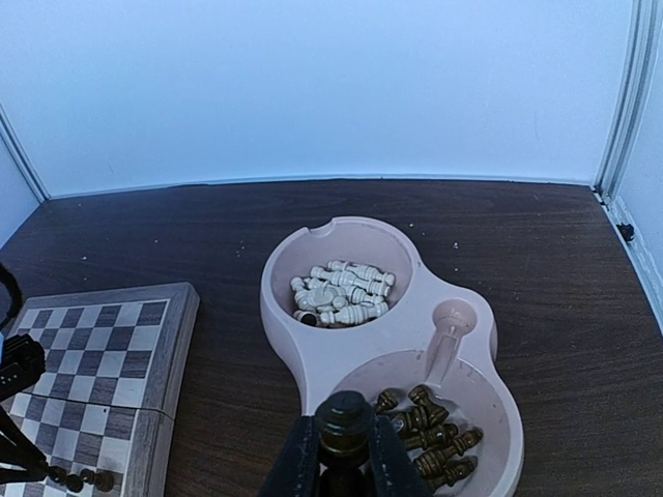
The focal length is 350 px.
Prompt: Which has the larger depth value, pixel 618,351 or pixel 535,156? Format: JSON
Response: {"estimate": "pixel 535,156"}

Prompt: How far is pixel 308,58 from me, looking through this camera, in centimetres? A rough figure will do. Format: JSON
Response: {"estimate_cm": 41}

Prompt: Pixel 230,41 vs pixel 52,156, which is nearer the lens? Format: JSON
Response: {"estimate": "pixel 230,41"}

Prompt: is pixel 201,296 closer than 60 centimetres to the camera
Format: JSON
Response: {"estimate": true}

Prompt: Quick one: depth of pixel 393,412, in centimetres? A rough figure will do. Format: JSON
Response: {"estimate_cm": 24}

